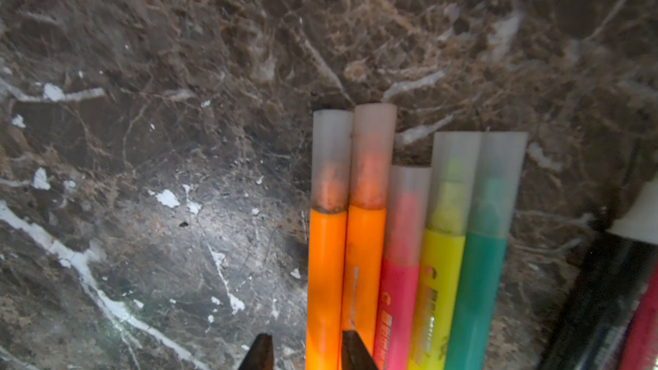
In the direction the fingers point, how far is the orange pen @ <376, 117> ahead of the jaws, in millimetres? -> 30 millimetres
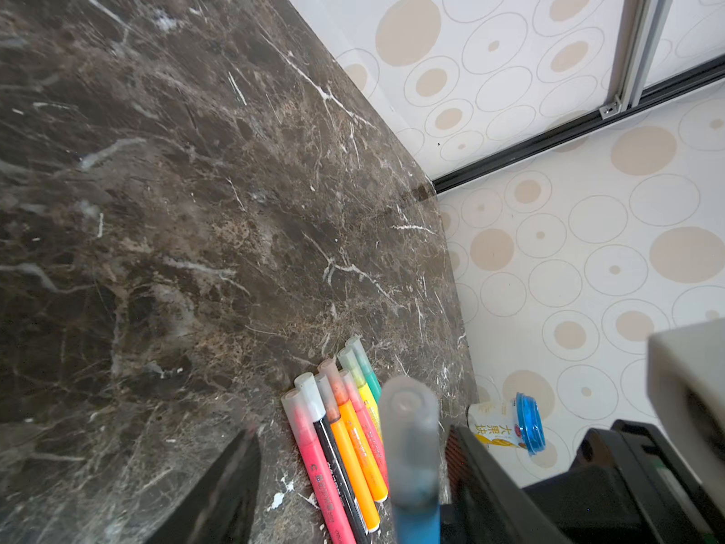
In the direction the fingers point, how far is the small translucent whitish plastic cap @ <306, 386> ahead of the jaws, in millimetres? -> 105 millimetres
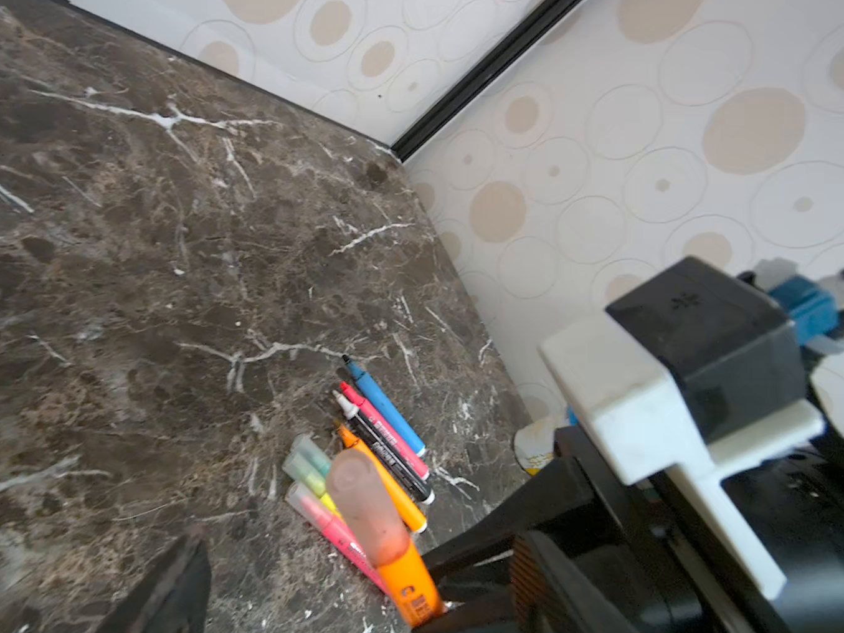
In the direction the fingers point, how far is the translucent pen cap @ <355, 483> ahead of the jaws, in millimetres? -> 28 millimetres
